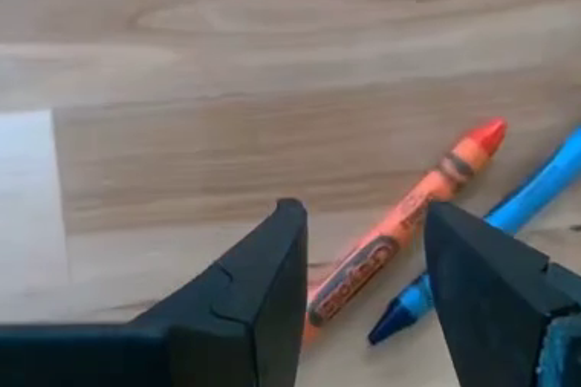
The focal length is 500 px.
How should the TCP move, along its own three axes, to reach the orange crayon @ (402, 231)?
9 millimetres right, 12 millimetres down and 14 millimetres forward in the hand's frame.
